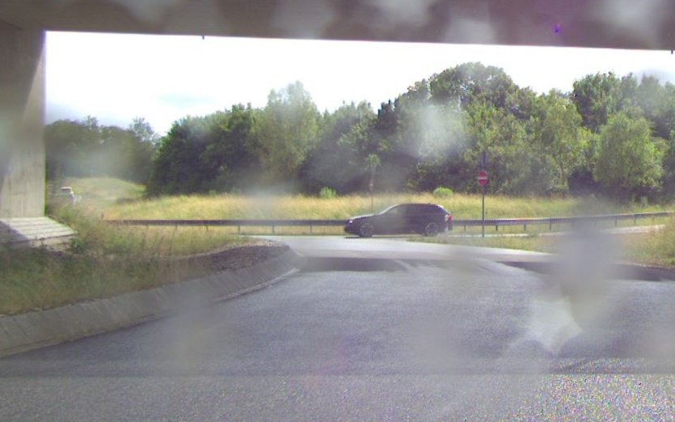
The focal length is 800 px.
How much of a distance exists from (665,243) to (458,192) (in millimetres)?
29650

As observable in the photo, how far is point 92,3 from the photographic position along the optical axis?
18.5 m

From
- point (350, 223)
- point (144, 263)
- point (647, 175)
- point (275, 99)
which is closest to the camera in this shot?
point (144, 263)

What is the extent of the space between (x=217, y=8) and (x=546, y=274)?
383 inches

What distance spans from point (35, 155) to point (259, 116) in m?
59.1

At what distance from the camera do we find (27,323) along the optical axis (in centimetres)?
804

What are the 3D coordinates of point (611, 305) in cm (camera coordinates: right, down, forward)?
(359, 121, 1006)

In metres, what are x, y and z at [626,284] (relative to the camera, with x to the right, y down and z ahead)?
(4.67, 1.16, 12.31)

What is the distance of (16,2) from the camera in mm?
18674

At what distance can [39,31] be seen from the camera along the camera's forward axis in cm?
2292

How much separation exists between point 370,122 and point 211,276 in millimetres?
68636

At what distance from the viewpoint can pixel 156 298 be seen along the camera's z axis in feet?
33.0

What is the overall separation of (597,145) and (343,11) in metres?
43.8

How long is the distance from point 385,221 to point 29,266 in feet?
86.7

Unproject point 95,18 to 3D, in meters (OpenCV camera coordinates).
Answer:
(-5.77, -4.52, 20.55)

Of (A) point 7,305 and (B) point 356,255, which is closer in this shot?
(A) point 7,305

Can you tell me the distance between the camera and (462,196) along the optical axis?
5216cm

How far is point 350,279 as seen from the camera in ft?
42.4

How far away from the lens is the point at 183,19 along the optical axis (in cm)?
2024

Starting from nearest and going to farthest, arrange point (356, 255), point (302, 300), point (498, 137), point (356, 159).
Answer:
point (302, 300) → point (356, 255) → point (498, 137) → point (356, 159)

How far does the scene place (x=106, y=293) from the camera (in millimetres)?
9284

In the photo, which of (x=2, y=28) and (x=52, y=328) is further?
(x=2, y=28)

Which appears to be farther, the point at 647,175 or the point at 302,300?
the point at 647,175
